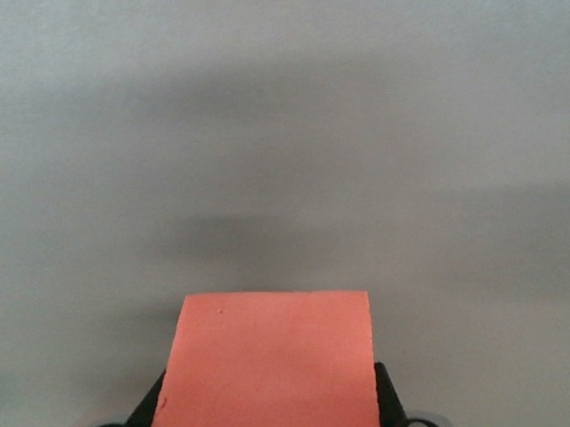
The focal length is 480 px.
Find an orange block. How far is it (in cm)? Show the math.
Position in the image: (268, 411)
Endpoints: (160, 396), (375, 396)
Size in pixels = 375 − 160 = 215 px
Physical size ≈ 6.0 cm
Distance = focal length × physical size / size in pixels = 480 × 6.0 / 215 = 13.4 cm
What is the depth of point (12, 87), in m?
0.300
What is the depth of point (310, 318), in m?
0.157
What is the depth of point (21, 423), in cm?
43.0
